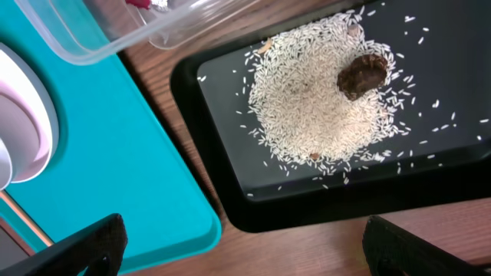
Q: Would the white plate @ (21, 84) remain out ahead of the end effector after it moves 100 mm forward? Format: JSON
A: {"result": true}
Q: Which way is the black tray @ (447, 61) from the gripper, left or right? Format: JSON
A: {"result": "right"}
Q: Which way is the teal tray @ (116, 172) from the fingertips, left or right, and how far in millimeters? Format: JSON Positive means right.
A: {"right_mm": -158}
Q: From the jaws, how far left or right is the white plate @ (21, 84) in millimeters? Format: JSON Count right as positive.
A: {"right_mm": -240}
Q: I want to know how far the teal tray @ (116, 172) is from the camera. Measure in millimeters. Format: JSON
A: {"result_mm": 307}
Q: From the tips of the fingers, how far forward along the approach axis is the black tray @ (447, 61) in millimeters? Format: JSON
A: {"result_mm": 143}
